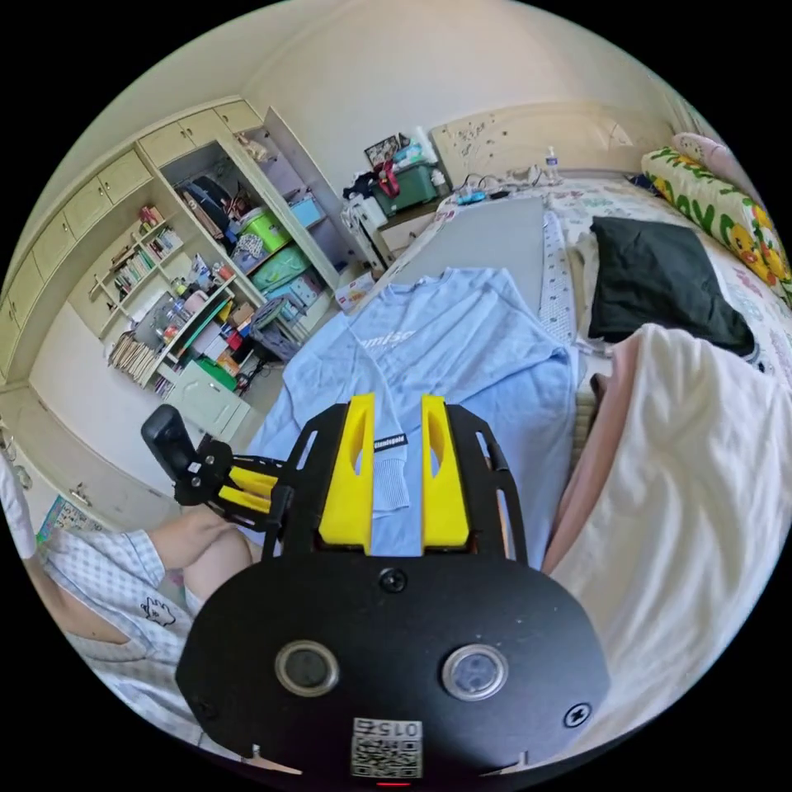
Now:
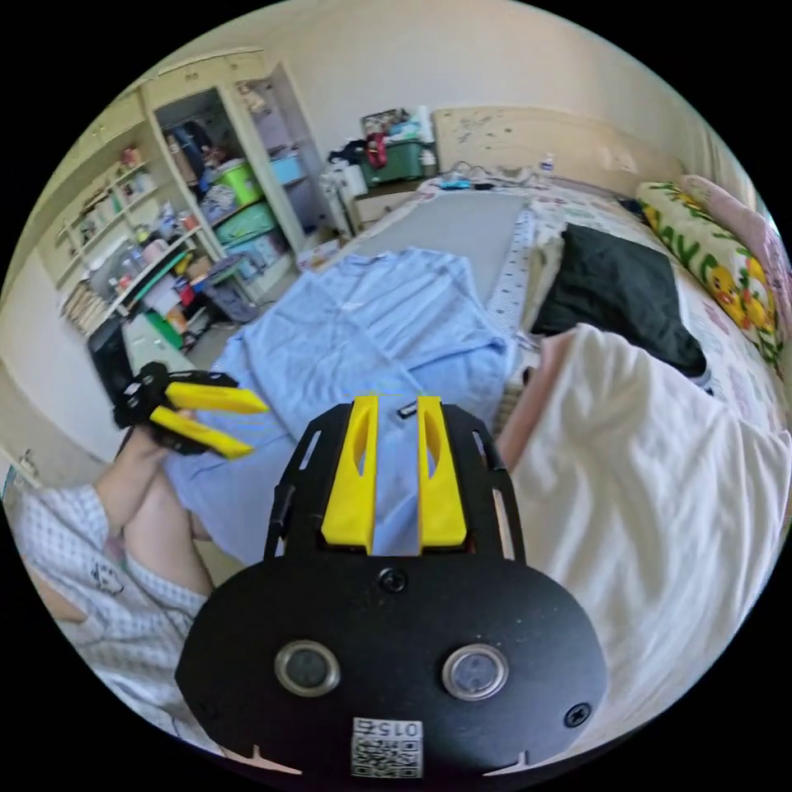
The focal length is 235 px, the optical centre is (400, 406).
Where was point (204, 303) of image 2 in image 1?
[252, 346]
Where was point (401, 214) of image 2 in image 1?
[428, 238]
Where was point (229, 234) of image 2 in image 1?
[266, 280]
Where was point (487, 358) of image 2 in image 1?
[553, 370]
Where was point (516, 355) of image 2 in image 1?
[579, 363]
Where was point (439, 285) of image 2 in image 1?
[487, 302]
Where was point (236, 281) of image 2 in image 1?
[281, 323]
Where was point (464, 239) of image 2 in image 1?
[499, 251]
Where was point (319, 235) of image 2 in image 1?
[352, 270]
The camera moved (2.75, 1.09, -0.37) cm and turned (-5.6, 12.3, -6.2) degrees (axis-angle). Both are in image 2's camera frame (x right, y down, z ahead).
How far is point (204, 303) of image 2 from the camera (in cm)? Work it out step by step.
Match in image 1: (252, 346)
Lens distortion: too large to triangulate
Depth by eye: about 185.2 cm
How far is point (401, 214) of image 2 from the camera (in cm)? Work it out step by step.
Match in image 1: (428, 238)
Lens distortion: too large to triangulate
Depth by eye: about 94.5 cm
